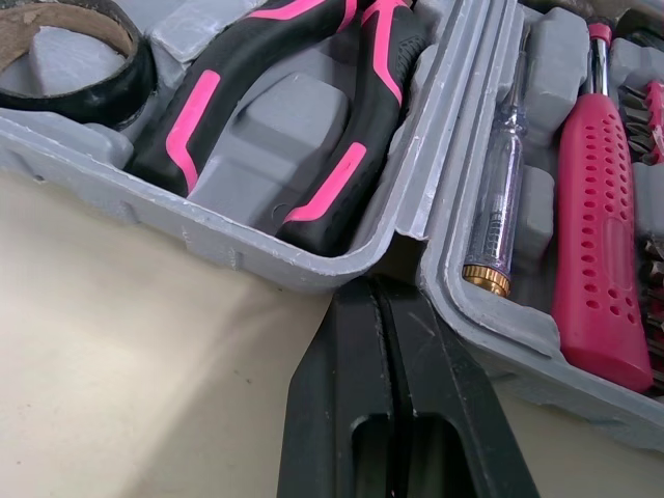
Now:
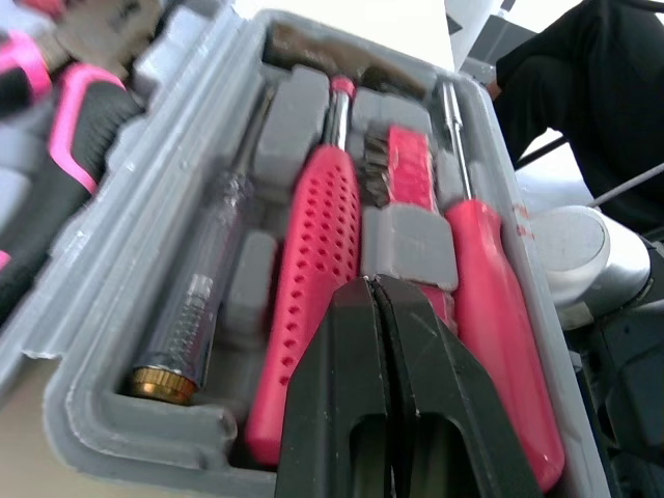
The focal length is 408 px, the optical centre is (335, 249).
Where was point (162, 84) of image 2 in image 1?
[443, 13]
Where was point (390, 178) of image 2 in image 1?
[660, 136]
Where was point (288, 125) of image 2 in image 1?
[556, 66]
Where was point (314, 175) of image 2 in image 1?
[589, 120]
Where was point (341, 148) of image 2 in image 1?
[607, 98]
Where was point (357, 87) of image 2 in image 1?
[613, 34]
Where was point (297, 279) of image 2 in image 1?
[585, 217]
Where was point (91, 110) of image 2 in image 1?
[400, 30]
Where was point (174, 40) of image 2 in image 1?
out of view
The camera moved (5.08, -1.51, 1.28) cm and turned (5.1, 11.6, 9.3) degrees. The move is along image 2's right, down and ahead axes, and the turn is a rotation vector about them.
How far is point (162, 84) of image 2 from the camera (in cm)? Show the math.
In image 1: (443, 13)
Lens distortion: small
Corrected for the turn = (443, 13) rotated by (-5.1, -11.6, -9.3) degrees = (322, 57)
Shift in x = 322 - 162 = 160 px
Pixels from centre = 322 - 335 = -13 px
Depth = (focal length * move right - pixels from centre * move ahead) / shift = (408 * 5.08 - (-13) * 1.28) / 160 = (2072.64 - (-16.64)) / 160 = 2089.28 / 160 = 13.1 cm
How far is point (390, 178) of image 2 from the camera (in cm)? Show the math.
In image 1: (660, 136)
Lens distortion: small
Corrected for the turn = (660, 136) rotated by (-5.1, -11.6, -9.3) degrees = (521, 148)
Shift in x = 521 - 390 = 131 px
Pixels from centre = 521 - 335 = 186 px
Depth = (focal length * move right - pixels from centre * move ahead) / shift = (408 * 5.08 - 186 * 1.28) / 131 = (2072.64 - 238.08) / 131 = 1834.56 / 131 = 14.0 cm
